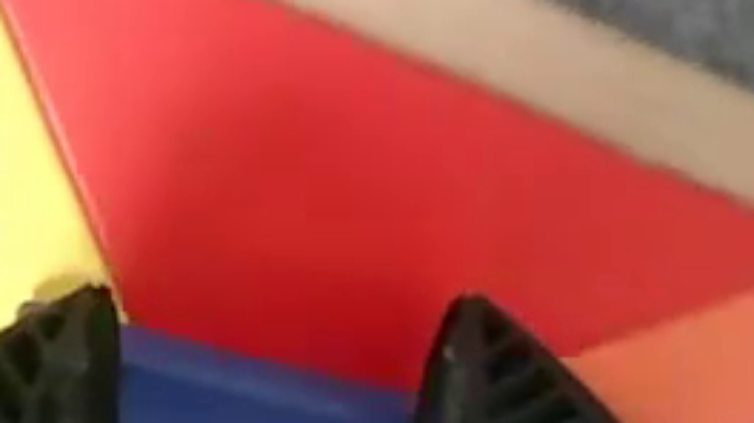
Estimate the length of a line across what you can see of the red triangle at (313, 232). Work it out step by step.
Physical size ≈ 3.4 cm
Endpoints: (261, 355), (390, 53)
Apparent size = √((390 - 261)² + (355 - 53)²) = 328 px
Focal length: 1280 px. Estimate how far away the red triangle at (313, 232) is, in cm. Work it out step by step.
Distance = focal length × physical size / apparent size = 1280 × 3.4 / 328 = 13.3 cm
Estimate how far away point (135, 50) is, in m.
0.127
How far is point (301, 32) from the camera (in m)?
0.127
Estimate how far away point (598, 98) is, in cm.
12.8
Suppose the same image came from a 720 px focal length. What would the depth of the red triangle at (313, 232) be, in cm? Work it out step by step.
Distance = focal length × physical size / apparent size = 720 × 3.4 / 328 = 7.5 cm
